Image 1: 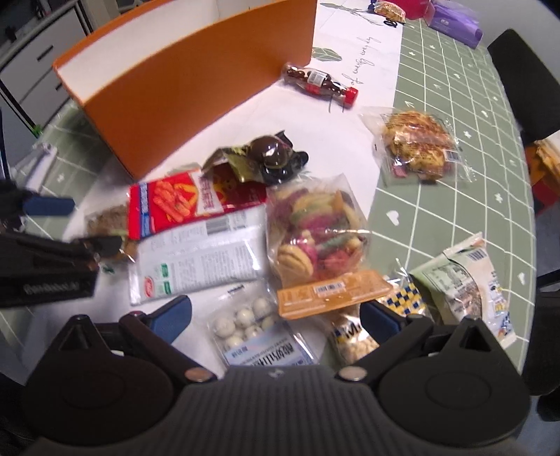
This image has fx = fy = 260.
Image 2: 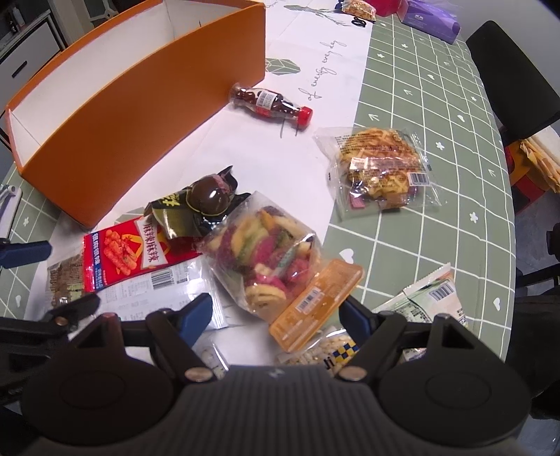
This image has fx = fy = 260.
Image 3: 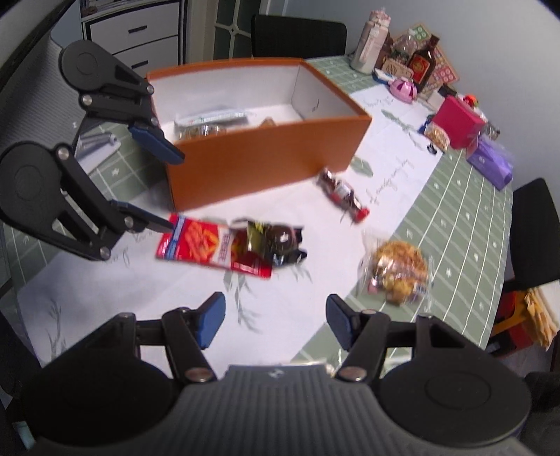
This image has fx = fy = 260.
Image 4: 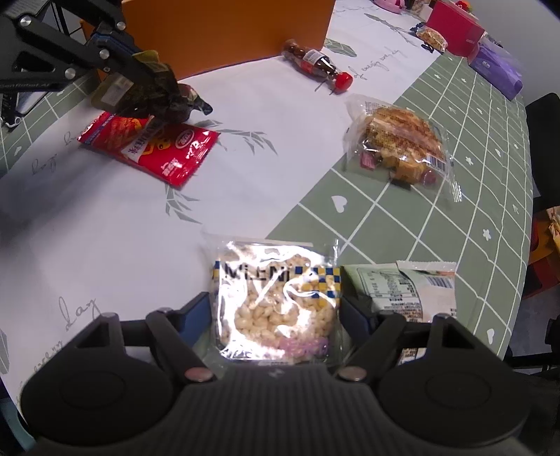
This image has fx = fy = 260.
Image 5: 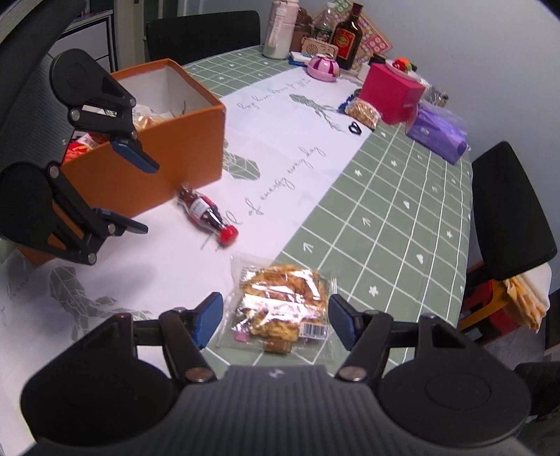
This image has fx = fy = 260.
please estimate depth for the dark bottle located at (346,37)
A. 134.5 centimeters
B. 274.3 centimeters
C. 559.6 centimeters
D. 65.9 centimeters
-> D
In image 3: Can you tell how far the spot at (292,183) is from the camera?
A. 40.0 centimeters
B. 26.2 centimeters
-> A
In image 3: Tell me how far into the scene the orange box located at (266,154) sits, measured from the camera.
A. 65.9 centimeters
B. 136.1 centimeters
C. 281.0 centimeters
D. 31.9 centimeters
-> D
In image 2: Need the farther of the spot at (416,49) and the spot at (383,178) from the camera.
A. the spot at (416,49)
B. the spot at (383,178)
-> A
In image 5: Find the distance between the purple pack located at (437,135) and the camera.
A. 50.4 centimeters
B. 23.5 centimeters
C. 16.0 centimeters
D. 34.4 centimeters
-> A
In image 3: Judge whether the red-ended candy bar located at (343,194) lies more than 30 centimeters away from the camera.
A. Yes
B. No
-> A
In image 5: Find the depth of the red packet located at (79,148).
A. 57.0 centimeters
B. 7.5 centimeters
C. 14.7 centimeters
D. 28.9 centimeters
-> D
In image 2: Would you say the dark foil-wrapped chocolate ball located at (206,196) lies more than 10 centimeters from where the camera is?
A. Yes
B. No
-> A
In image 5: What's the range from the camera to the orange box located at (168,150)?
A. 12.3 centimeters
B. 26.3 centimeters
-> B
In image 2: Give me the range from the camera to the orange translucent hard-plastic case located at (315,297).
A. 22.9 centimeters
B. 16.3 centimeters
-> B
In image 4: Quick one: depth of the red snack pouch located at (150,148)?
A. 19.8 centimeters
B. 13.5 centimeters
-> A
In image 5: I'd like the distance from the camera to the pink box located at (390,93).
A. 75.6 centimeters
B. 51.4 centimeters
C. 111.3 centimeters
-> B
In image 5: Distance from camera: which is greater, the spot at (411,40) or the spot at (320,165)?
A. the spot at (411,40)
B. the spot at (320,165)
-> A
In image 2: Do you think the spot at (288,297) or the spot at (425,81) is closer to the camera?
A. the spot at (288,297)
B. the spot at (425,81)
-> A
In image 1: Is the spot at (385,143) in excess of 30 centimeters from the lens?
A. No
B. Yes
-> A
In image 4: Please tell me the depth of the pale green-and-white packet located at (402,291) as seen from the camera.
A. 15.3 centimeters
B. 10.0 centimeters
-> A
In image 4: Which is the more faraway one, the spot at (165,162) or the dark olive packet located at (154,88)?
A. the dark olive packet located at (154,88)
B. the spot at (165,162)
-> B
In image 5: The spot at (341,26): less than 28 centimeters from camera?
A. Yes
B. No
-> B
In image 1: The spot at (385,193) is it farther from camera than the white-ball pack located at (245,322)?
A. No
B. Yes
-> B
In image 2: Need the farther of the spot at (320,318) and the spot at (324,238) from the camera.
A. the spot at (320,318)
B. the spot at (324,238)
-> B
